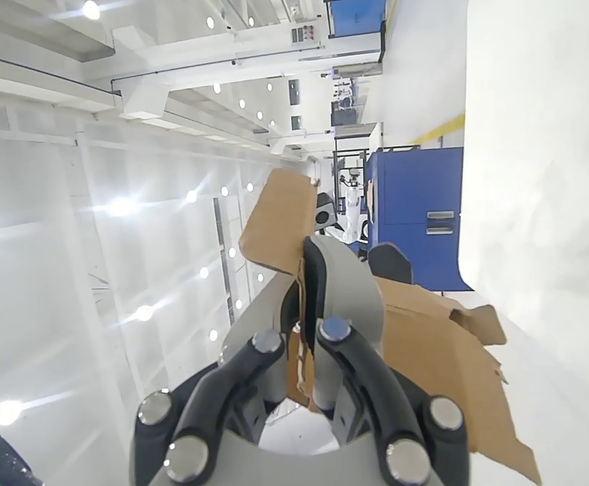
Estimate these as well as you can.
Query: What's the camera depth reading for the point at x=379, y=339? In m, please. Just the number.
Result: 0.09
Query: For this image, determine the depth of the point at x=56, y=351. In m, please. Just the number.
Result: 3.44
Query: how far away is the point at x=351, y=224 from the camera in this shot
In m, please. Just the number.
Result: 2.16
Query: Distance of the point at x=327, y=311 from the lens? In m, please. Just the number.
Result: 0.10
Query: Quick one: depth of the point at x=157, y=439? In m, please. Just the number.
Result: 0.07
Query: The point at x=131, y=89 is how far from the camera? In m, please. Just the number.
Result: 4.47
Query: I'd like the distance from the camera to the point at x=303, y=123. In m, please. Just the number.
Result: 7.16
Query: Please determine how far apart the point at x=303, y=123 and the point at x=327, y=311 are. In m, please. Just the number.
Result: 7.60
